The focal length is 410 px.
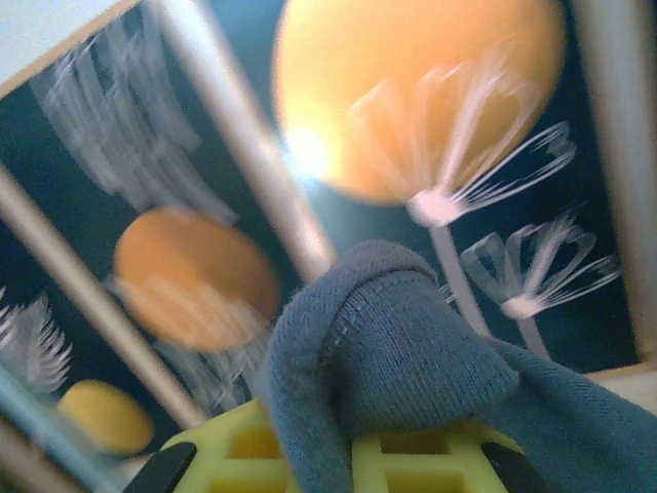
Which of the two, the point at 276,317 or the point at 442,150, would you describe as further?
the point at 276,317

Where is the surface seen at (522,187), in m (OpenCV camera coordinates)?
(0.203, -0.067, 0.423)

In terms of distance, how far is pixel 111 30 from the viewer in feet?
1.339

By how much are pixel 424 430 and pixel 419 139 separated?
38.3 cm

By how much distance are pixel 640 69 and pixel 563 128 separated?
7.3 cm

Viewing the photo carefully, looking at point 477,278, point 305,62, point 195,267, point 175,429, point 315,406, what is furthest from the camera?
point 175,429

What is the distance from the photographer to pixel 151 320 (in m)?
0.600

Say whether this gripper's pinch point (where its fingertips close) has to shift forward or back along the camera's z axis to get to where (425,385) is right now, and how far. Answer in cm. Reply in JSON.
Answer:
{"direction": "back", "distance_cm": 2.6}

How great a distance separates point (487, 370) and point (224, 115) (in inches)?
16.68

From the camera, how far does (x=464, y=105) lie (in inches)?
15.47

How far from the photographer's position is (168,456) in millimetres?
61

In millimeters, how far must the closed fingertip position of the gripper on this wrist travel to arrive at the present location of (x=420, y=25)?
372

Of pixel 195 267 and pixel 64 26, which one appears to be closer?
pixel 64 26

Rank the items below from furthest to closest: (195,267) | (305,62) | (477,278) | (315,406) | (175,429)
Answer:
1. (175,429)
2. (195,267)
3. (477,278)
4. (305,62)
5. (315,406)

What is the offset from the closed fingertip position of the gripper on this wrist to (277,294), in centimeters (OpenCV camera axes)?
(-6.9, 2.3, 44.7)

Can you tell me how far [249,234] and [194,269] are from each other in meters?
0.101

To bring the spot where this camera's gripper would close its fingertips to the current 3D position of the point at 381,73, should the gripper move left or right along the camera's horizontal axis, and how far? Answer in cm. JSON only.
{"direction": "right", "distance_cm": 4.9}

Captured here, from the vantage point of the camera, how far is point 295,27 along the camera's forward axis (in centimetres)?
38.2

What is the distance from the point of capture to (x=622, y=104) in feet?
1.220

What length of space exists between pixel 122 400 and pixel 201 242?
0.383 metres

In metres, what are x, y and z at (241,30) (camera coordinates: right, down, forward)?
(-0.084, -0.214, 0.390)

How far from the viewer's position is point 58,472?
73.2 centimetres

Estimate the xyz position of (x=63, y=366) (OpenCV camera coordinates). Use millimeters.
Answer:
(-453, 197, 686)

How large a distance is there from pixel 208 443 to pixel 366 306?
0.112 ft

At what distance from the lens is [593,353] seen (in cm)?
50.9

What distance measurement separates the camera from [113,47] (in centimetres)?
41.6

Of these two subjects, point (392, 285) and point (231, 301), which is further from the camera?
point (231, 301)
